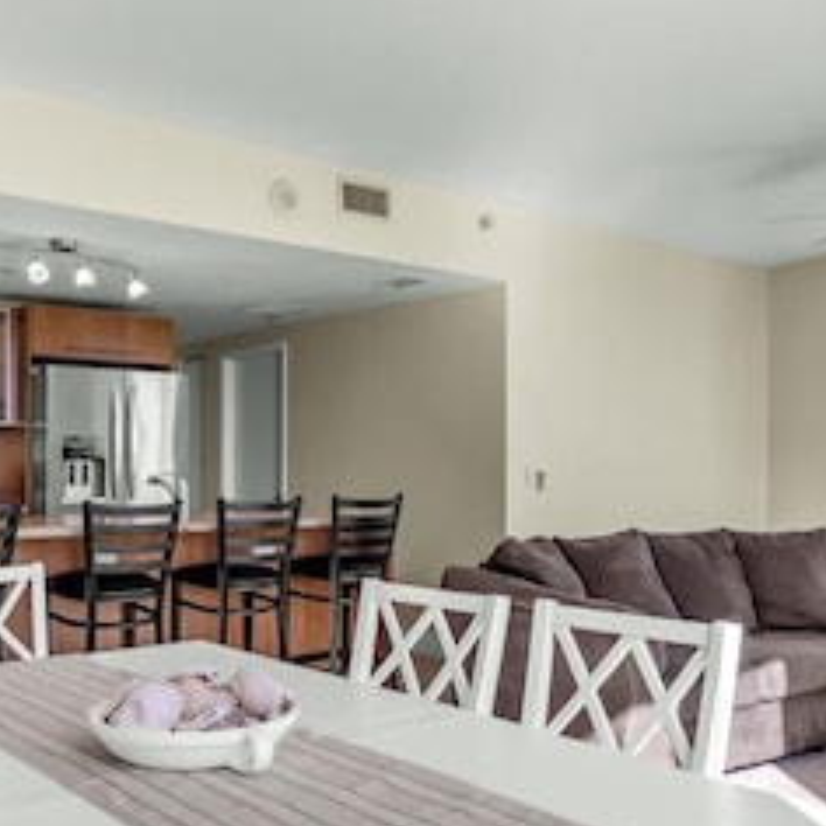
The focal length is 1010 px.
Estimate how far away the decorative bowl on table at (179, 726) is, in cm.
147.8
